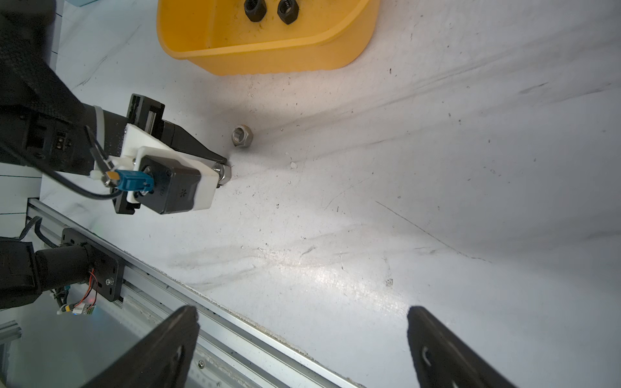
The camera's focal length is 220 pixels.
Q: To get the tool pointing straight at the yellow storage box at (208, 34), which way do I go and by how much, in cm? Just the number. Count right and up as positive.
A: [-13.1, +13.7]
Q: Determine the vertical component, in the gripper camera image, of the silver nut at (242, 135)'s offset from the gripper's pointing line. I need it in cm. Just the number. Positive means up.
A: +2.8
Q: how far left-right is the silver nut at (242, 135) relative to the hand
I need it in cm. Just the number. Positive means right.
A: -7.7
